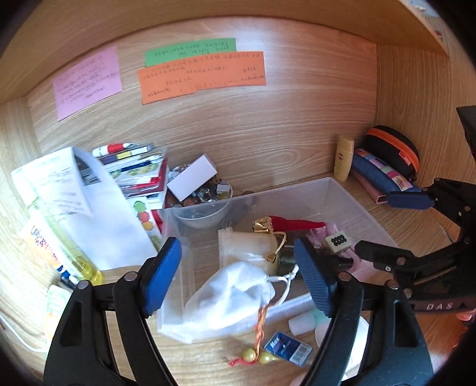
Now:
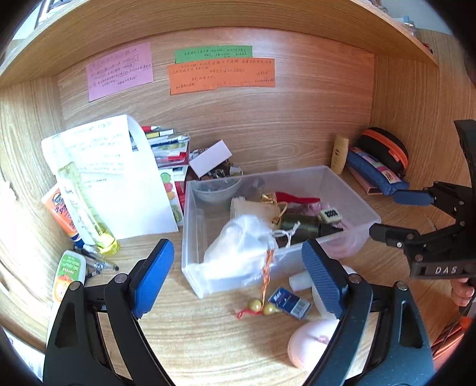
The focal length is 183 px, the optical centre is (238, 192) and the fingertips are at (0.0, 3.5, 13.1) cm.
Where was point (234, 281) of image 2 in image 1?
[225, 329]
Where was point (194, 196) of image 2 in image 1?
[177, 223]
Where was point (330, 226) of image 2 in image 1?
[337, 257]
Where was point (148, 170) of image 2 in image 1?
[115, 203]
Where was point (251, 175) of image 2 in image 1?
[242, 196]
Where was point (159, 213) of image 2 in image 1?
[138, 244]
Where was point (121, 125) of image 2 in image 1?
[68, 161]
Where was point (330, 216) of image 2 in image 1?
[338, 244]
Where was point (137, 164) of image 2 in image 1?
[102, 197]
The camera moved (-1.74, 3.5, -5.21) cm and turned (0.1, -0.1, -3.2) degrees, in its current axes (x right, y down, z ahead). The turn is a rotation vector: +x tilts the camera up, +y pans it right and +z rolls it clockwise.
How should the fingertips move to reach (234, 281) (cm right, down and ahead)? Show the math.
Match in image 1: (225, 329)
Lens distortion: too large to triangulate
Depth ≈ 19.9 cm
Right of the camera ≈ -0.4 cm
Down from the camera ≈ 10.6 cm
Offset = (right, down, depth) - fingertips = (-0.4, 10.6, 19.9) - (0.0, 3.5, 13.1) = (-0.4, 7.1, 6.8) cm
Between the fingers? no
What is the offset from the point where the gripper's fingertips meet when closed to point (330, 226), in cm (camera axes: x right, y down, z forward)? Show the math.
Match in image 1: (337, 257)
Lens distortion: too large to triangulate
Depth ≈ 23.4 cm
Right of the camera ≈ 13.1 cm
Down from the camera ≈ 4.9 cm
Offset = (right, down, depth) - fingertips = (13.1, 4.9, 23.4) - (0.0, 3.5, 13.1) = (13.1, 1.4, 10.3) cm
Between the fingers? no
